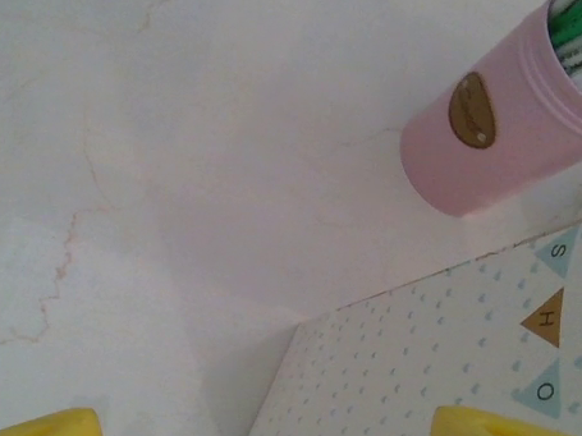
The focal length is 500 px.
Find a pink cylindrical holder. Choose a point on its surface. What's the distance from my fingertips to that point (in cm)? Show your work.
Where the fingertips would meet: at (266, 431), depth ≈ 9.4 cm
Pink cylindrical holder: at (517, 123), depth ≈ 32.9 cm
Forward = object depth - fingertip depth = 32.9 - 9.4 = 23.5 cm
Right of the fingertips ≈ 16.9 cm
Down from the fingertips ≈ -11.5 cm
Straight-line distance = sqrt(forward^2 + right^2 + down^2) = sqrt(23.5^2 + 16.9^2 + (-11.5)^2) = 31.1 cm
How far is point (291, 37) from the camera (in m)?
0.436
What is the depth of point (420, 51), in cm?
48.3
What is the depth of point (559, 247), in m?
0.144
